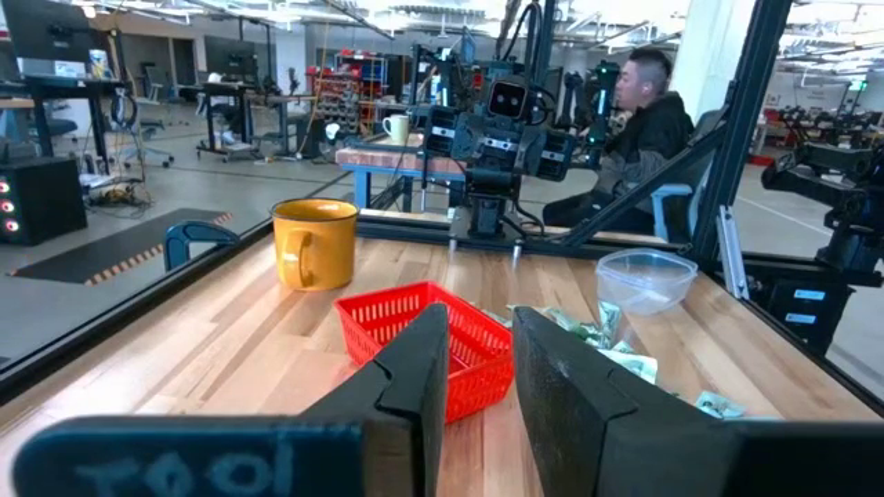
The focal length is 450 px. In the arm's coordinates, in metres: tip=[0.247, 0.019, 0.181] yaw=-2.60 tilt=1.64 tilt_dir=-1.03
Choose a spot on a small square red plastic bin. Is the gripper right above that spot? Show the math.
Small square red plastic bin: pixel (379, 312)
Going straight down, the gripper lands: below the picture
Gap right in the picture ≈ -0.069 m
Gap up in the picture ≈ 0.311 m
Picture right, in the arm's axes = (cos(yaw), sin(yaw)) = (cos(-2.60), sin(-2.60)) = (-0.857, -0.516)
Picture up, in the arm's axes = (-sin(yaw), cos(yaw)) = (0.516, -0.857)
Move = gap right × picture right + gap up × picture up = -0.069 × (-0.857, -0.516) + 0.311 × (0.516, -0.857) = (0.220, -0.231) m
Target = tip + move = (0.247, 0.019) + (0.220, -0.231) = (0.467, -0.212) m
Distance to move = √(0.220² + (-0.231)²) = 0.319 m
Lined up (within 0.02 m)? 0.319 ≥ 0.02, so no
